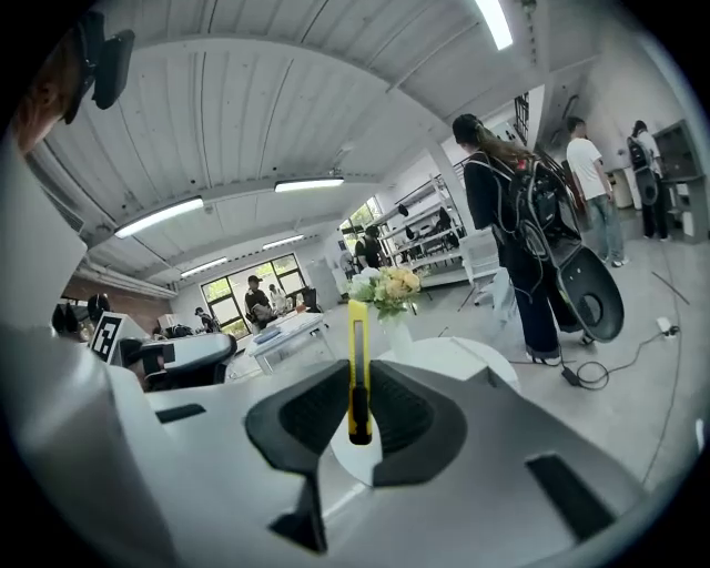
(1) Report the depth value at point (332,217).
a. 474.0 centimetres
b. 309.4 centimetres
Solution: a. 474.0 centimetres
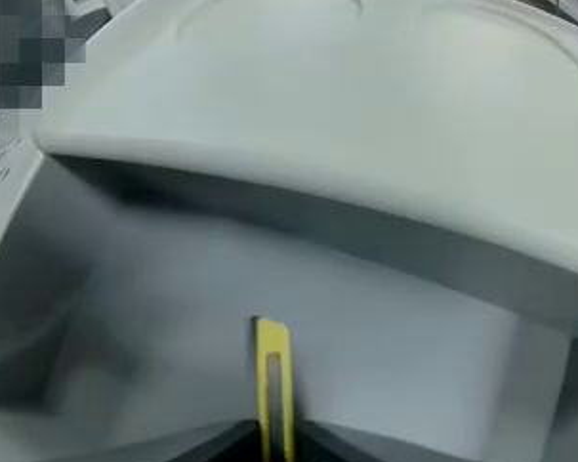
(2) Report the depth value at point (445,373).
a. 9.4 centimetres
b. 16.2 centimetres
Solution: a. 9.4 centimetres
